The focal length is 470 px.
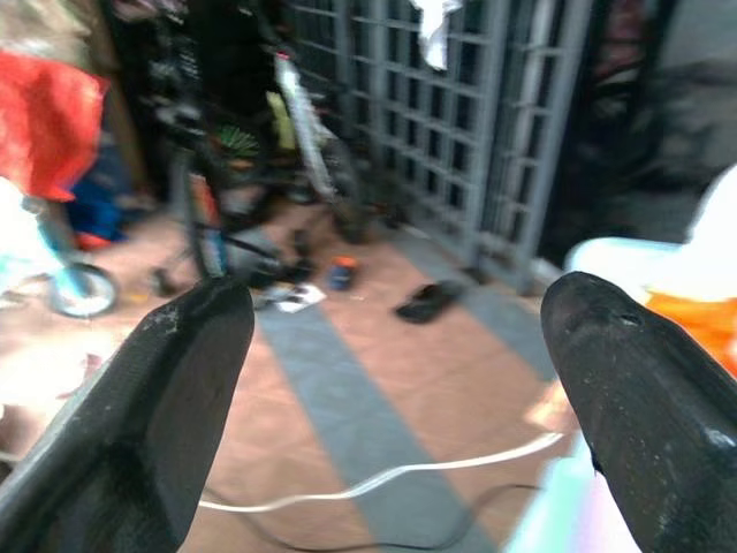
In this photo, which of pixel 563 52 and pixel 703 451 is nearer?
pixel 703 451

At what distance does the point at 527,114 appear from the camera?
1.102 m

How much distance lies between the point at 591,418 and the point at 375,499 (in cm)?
91.5

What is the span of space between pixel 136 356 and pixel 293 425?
100.4cm

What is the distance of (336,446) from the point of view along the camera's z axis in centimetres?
97.3

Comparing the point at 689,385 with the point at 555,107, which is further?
the point at 555,107

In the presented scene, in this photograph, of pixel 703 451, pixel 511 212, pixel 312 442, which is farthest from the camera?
pixel 511 212

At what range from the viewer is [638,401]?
69mm

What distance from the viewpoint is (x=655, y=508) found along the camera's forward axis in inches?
2.59

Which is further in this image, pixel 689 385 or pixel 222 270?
pixel 222 270

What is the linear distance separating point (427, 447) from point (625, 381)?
961 millimetres

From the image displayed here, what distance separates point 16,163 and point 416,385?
4.238 feet

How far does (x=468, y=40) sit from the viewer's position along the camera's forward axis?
3.777 ft

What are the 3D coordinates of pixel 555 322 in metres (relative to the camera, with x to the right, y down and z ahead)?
(0.037, 0.009, 0.096)

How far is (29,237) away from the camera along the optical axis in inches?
44.30

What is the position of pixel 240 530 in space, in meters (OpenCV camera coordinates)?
(-0.250, 0.471, 0.855)

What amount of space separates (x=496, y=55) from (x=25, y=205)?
1157 millimetres

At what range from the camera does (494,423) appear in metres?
1.003

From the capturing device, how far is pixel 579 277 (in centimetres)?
9.8

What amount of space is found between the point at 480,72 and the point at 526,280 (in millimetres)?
554

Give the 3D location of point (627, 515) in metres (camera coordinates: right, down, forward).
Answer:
(0.040, 0.038, 0.073)

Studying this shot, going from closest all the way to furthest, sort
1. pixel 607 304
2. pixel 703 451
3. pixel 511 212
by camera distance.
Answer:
1. pixel 703 451
2. pixel 607 304
3. pixel 511 212

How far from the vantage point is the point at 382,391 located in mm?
1076
